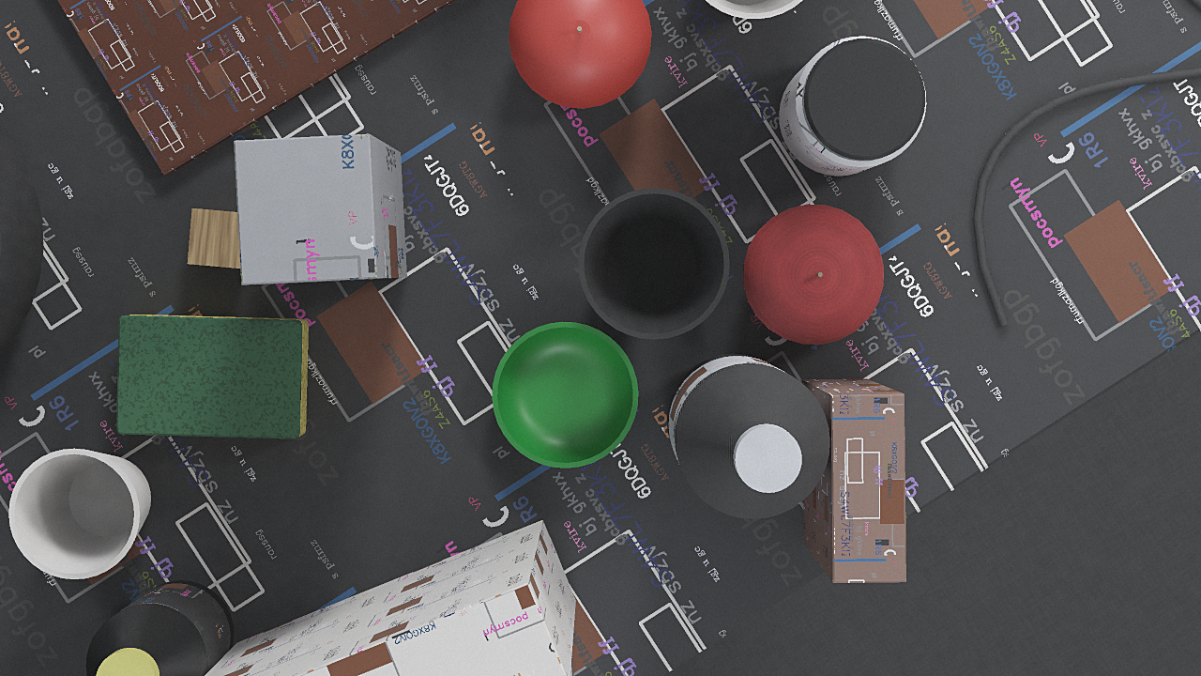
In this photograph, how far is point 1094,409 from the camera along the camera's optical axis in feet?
7.312

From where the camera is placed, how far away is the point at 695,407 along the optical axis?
1254 mm

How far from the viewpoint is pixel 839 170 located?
137.3cm

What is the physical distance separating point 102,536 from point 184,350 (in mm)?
122

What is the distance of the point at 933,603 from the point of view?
87.92 inches

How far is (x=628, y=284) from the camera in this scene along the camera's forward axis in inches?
56.81

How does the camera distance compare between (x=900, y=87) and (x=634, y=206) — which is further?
(x=634, y=206)

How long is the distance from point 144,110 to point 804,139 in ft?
1.238

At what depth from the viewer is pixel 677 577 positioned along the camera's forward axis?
1.451m

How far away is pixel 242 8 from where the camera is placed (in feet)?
4.699

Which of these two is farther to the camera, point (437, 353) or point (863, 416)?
point (437, 353)

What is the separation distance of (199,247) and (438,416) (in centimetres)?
16.4

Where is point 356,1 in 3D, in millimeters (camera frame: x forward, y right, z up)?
(1432, -137, 189)

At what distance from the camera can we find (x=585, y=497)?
4.758 ft

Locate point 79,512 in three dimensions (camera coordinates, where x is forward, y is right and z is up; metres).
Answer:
(1.446, -0.295, -0.099)

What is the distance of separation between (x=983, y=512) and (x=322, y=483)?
92.6 centimetres

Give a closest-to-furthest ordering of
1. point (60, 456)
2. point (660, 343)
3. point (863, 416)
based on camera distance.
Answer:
point (863, 416) < point (60, 456) < point (660, 343)
